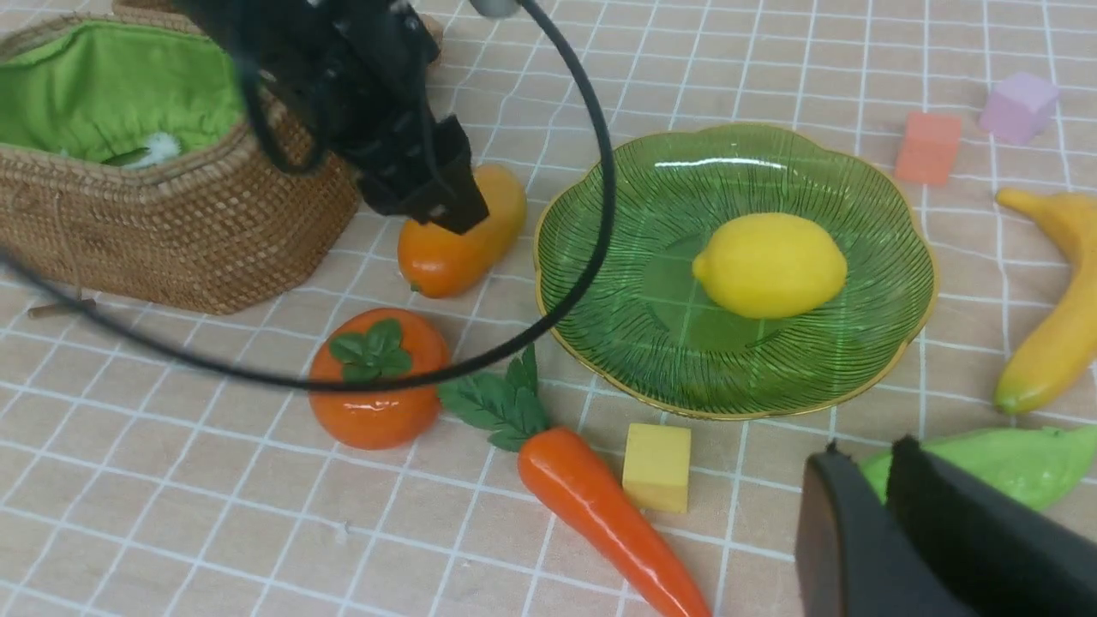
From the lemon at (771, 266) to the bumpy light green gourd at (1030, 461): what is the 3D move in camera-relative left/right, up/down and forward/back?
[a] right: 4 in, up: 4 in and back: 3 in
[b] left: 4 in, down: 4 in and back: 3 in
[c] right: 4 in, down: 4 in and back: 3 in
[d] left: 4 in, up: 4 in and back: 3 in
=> c
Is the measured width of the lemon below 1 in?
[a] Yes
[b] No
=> b
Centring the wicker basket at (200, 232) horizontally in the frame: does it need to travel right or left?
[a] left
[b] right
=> b
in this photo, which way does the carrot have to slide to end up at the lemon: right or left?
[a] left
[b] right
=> b
